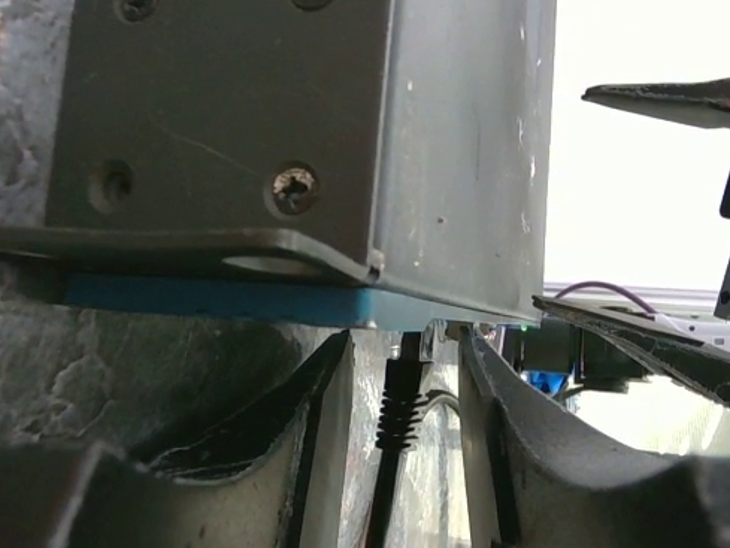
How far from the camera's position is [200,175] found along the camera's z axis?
0.228 feet

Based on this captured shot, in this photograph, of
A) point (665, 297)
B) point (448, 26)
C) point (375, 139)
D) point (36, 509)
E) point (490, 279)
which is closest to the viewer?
point (36, 509)

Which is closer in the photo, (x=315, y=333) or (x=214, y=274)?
(x=214, y=274)

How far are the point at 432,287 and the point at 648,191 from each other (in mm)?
799

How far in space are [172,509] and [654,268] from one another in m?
0.91

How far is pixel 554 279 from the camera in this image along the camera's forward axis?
90.3cm

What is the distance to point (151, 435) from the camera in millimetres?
98

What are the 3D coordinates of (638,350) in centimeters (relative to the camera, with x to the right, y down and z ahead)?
(10.8, 3.0, 22.4)

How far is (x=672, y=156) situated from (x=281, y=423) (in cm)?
79.9

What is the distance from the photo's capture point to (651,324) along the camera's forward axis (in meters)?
0.23

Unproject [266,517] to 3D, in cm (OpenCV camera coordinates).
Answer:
(-1.0, 2.5, 6.2)

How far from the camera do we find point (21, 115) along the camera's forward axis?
0.237 feet

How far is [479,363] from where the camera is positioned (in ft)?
0.38

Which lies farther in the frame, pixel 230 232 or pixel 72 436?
pixel 72 436

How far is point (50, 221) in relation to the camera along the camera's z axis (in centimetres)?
7.6

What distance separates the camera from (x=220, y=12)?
0.07 metres

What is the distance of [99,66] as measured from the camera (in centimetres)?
7.6

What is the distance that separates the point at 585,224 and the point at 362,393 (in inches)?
28.76

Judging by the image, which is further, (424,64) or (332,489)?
(332,489)

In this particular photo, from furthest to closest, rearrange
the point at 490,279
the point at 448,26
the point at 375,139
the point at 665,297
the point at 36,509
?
the point at 665,297, the point at 490,279, the point at 448,26, the point at 375,139, the point at 36,509

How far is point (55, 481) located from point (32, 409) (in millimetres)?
48

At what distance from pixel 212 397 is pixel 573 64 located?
0.71 m

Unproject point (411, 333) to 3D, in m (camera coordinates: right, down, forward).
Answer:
(0.011, 0.014, 0.142)
